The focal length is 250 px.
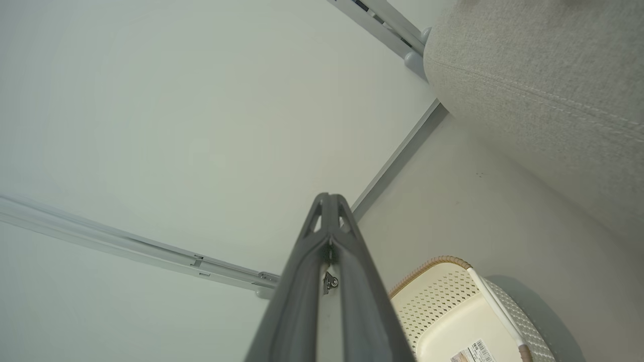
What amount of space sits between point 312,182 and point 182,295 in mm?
552

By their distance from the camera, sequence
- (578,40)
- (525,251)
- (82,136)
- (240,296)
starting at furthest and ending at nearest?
(240,296) → (82,136) → (525,251) → (578,40)

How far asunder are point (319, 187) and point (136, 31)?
2.097 ft

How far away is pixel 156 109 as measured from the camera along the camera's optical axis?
64.0cm

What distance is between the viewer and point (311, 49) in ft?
2.053

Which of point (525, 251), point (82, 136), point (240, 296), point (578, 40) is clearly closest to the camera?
point (578, 40)

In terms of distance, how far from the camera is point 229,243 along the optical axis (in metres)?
0.884

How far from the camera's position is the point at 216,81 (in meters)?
0.656

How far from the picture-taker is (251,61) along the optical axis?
25.00 inches

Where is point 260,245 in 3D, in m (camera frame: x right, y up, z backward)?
(-0.230, -0.245, -0.920)

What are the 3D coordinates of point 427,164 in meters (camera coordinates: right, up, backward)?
(0.328, 0.048, -0.767)

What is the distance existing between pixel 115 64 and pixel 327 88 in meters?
0.525

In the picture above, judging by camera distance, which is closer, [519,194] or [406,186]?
[519,194]

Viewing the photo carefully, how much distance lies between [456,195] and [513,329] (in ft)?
1.263

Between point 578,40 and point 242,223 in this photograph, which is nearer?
point 578,40

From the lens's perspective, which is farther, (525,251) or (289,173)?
(289,173)

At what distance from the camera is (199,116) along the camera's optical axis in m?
0.687

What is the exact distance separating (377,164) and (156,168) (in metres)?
0.674

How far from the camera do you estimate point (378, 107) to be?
28.17 inches

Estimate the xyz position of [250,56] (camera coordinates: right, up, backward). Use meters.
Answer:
(-0.182, 0.318, -0.627)

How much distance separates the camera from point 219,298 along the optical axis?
78.5 cm

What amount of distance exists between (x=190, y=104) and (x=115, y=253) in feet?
1.674

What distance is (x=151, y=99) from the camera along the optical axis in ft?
2.056
